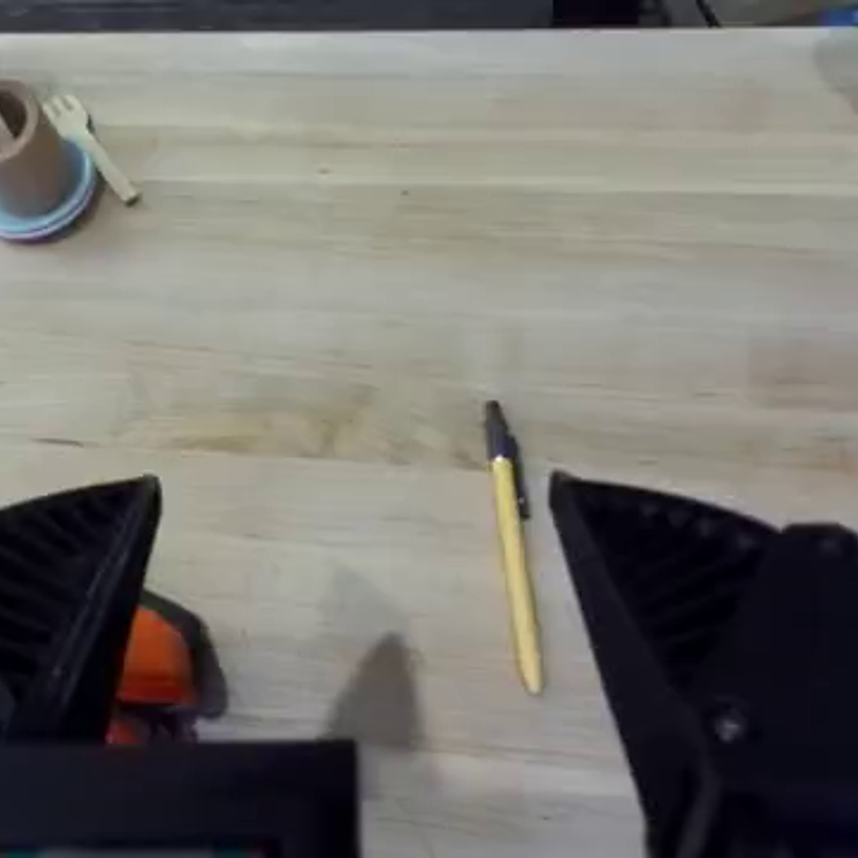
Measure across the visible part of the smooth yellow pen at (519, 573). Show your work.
Physical size ≈ 14.2 cm
Edges: (498, 405), (534, 691)
Apparent size = √((534 − 498)² + (691 − 405)²) = 288 px
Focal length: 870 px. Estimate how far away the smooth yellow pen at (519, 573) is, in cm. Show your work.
Depth = focal length × physical size / apparent size = 870 × 14.2 / 288 = 42.9 cm
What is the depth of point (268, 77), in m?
0.583
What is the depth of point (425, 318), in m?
0.489
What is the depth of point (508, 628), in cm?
41.1
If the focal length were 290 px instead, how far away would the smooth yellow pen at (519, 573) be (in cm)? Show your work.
Depth = focal length × physical size / apparent size = 290 × 14.2 / 288 = 14.3 cm
